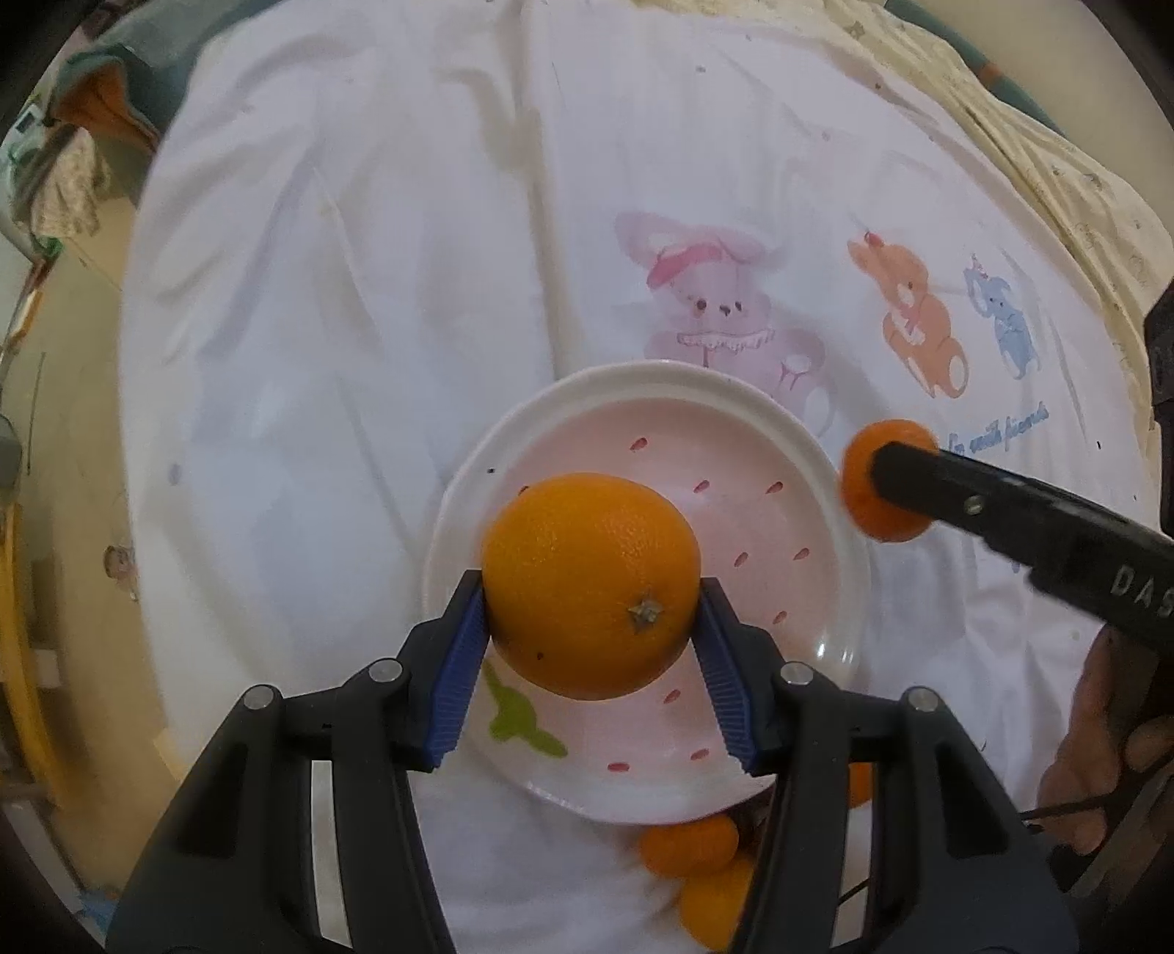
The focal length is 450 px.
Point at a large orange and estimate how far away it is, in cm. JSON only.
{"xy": [588, 561], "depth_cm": 9.8}
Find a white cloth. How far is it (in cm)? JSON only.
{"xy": [401, 216], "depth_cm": 20.5}
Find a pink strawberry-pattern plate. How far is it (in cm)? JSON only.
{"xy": [743, 472], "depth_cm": 21.1}
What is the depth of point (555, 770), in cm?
14.8
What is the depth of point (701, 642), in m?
0.103
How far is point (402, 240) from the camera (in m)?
0.202
